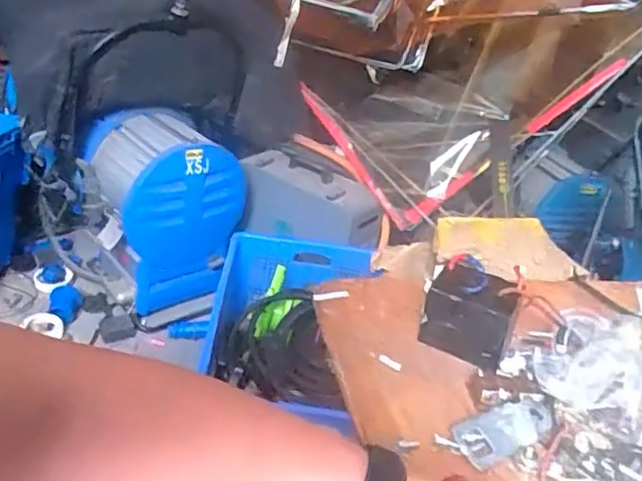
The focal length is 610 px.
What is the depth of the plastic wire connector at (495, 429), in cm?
53.7
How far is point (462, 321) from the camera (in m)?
0.606
